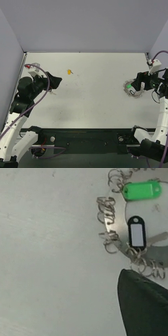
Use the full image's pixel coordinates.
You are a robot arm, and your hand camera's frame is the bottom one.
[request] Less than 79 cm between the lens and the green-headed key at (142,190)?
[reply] yes
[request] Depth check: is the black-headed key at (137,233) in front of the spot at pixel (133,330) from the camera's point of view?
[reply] no
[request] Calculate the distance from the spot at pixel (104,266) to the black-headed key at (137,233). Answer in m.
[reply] 0.061 m
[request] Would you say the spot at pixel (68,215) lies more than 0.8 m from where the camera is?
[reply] no
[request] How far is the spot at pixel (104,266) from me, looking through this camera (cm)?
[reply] 42.2 cm
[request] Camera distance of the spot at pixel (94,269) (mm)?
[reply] 422 mm
